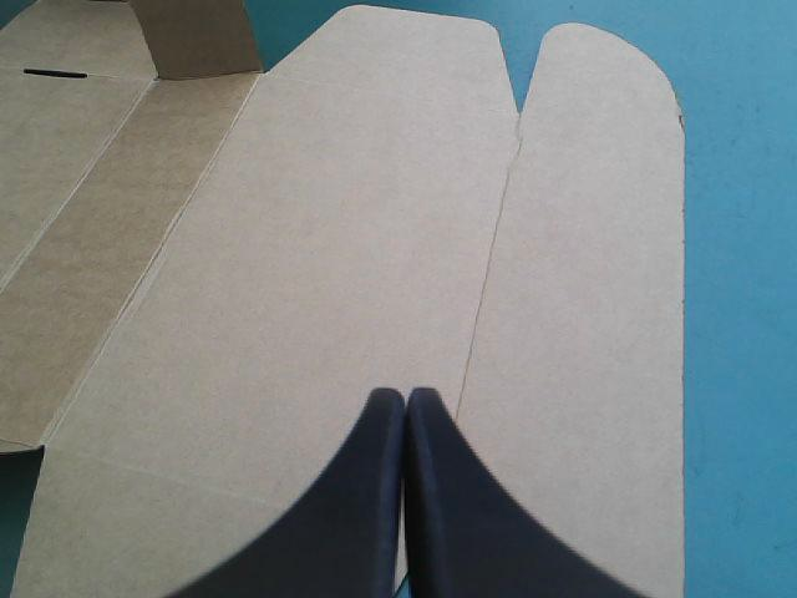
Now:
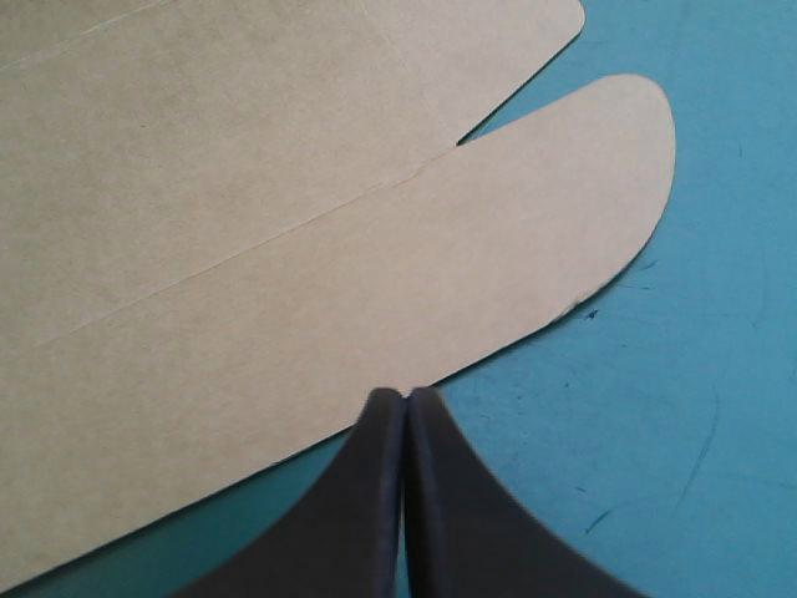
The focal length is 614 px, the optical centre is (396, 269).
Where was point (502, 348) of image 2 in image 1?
hidden
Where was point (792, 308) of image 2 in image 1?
[726, 451]
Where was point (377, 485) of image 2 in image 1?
on the gripper
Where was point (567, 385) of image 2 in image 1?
hidden
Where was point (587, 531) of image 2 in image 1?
out of view
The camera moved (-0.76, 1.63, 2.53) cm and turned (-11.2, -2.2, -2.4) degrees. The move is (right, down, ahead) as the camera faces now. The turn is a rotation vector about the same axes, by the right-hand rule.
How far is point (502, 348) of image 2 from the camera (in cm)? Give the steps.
Same point in image 1: hidden, so can't triangulate
Depth ~ 25.2 cm
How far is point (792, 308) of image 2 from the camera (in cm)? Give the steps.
Same point in image 1: (726, 451)
Lens distortion: small
Corrected for the turn = (726, 451) rotated by (11.2, 2.2, 2.4) degrees = (738, 342)
Shift in x = 738 - 792 = -54 px
Pixels from centre = 738 - 396 = 342 px
Depth = (focal length * move right - pixels from centre * move ahead) / shift = (614 * (-0.76) - 342 * 2.53) / (-54) = (-466.64 - 865.26) / (-54) = -1331.9 / (-54) = 24.7 cm
